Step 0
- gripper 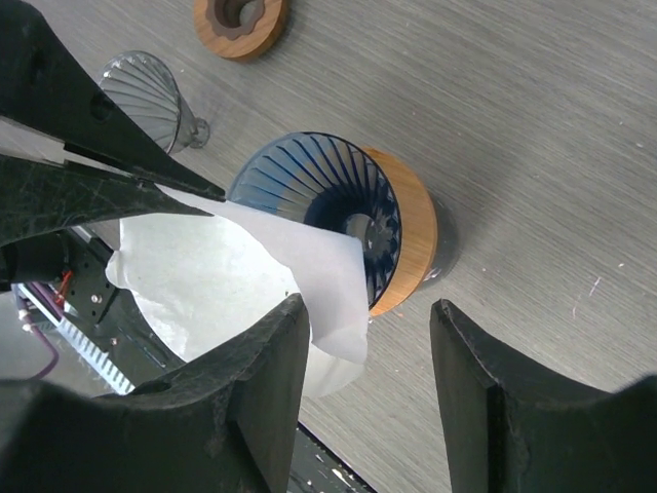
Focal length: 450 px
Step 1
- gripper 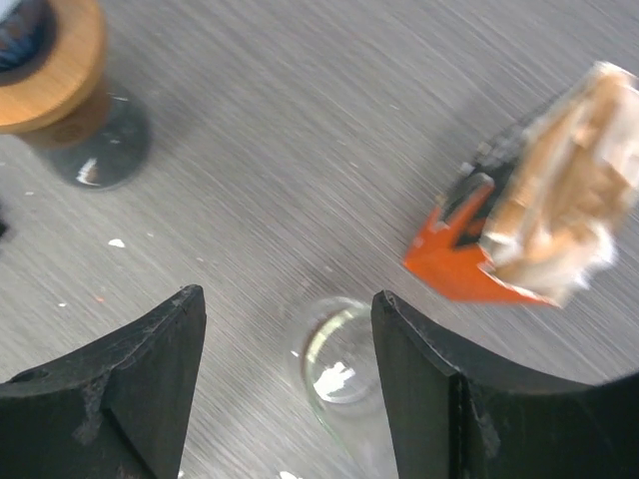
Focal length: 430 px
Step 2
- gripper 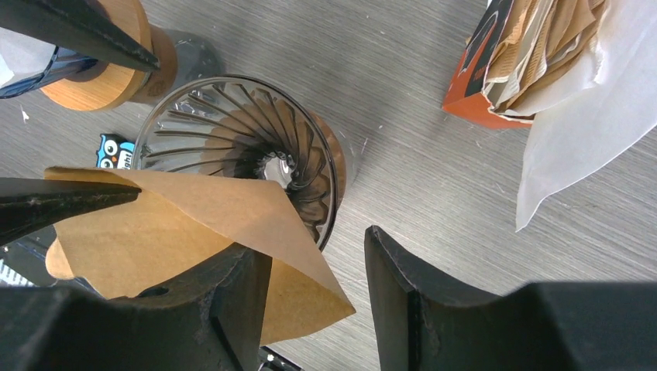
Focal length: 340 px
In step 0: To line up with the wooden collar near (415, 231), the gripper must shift right.
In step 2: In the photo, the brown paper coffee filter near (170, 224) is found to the left of the gripper.
